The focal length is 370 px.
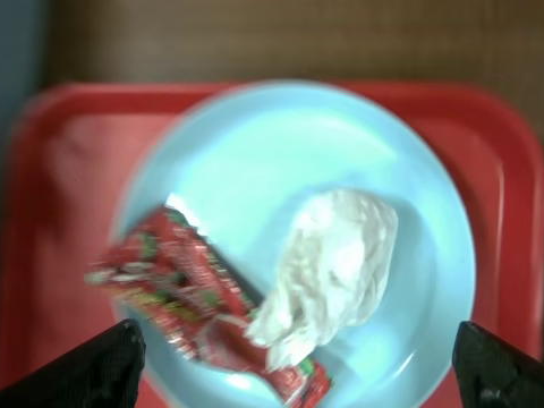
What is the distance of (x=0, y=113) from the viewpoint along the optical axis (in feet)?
0.755

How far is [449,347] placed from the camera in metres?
0.169

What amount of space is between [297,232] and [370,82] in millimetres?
92

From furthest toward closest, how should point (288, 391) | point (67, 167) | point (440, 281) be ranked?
1. point (67, 167)
2. point (288, 391)
3. point (440, 281)

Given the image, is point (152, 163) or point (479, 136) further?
point (152, 163)

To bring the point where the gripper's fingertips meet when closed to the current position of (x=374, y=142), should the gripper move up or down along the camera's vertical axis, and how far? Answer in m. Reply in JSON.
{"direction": "up", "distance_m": 0.066}

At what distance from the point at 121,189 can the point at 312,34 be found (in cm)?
14.9

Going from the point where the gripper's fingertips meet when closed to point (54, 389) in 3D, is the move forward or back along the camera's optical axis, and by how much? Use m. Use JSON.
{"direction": "back", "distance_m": 0.031}

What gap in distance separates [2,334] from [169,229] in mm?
128

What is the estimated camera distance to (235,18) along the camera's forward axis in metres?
0.224

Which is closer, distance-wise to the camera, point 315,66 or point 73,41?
point 315,66

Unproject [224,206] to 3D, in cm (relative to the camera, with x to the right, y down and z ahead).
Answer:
(-2.6, 0.2, 21.5)

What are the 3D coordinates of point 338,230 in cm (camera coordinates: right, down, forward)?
(3.4, 1.3, 18.4)

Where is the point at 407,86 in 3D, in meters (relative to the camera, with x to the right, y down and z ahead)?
(0.071, -0.061, 0.187)

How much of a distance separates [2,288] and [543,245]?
0.999ft

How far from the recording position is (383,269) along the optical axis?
18.2 centimetres

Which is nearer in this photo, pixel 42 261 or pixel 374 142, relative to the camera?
pixel 374 142

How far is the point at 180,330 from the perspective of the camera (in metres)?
0.194

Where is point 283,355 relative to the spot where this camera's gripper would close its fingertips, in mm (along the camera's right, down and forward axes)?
(0, 41, 89)

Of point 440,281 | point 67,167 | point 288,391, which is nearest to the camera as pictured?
point 440,281

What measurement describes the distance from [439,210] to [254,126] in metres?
0.105

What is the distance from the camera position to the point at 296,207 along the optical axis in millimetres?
206

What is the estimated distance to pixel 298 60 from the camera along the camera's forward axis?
21.3cm

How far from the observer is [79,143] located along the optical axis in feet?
0.792

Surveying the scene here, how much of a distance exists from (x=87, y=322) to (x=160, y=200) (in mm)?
95

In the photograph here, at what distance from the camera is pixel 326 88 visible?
185mm

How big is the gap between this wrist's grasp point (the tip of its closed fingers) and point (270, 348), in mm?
105
